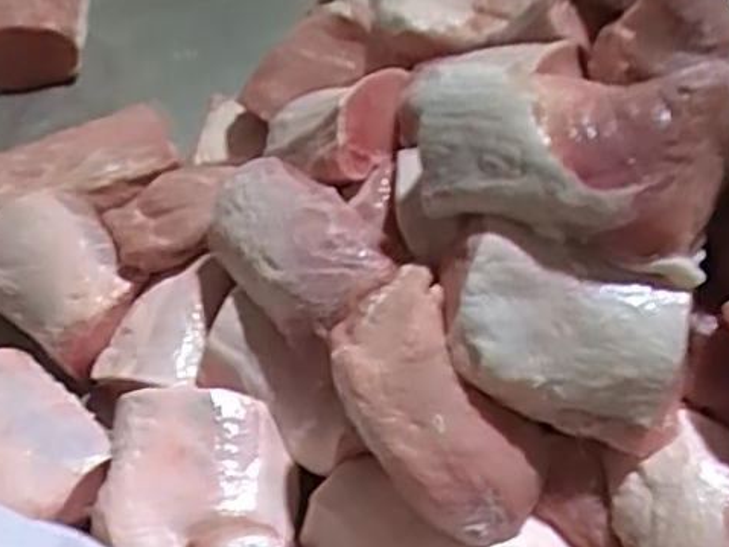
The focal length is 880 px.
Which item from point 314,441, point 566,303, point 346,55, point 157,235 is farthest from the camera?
point 346,55

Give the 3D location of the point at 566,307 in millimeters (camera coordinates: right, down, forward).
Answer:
(127, 21, 552)

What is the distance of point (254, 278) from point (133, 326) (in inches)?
4.86

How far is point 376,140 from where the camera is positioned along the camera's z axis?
2.429 ft

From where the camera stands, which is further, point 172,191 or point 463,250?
point 172,191

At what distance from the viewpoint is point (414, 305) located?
0.583 m

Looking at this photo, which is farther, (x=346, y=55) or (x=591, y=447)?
(x=346, y=55)

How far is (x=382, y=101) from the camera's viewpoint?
0.765 metres

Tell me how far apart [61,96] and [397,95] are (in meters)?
0.525

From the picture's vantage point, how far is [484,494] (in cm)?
55.3

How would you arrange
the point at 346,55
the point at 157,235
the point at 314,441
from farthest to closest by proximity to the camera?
the point at 346,55 → the point at 157,235 → the point at 314,441

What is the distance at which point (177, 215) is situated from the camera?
752 millimetres

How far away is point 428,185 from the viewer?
60.2cm

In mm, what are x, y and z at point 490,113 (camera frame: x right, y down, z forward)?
(82, -104, 571)

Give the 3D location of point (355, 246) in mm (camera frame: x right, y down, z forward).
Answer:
(-7, -20, 633)

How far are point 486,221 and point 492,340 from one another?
0.081 m

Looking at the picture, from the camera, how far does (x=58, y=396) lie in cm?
68.3

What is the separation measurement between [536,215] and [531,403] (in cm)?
12.0

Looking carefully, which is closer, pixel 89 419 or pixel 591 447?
pixel 591 447

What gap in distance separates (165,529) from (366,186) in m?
0.314

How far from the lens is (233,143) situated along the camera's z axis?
970 mm

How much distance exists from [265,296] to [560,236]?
0.223 metres

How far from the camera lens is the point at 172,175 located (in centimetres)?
83.5
